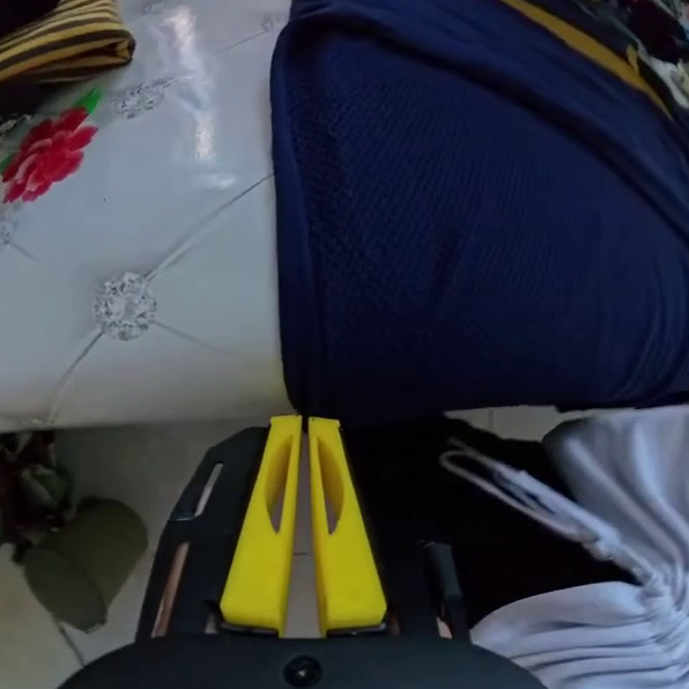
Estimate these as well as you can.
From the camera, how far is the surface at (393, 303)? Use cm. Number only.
15.0
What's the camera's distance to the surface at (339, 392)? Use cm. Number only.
16.3
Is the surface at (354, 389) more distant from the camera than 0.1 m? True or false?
True.
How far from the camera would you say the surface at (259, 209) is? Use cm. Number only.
14.5
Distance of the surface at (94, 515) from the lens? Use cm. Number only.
64.6
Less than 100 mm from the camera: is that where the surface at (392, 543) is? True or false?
True.
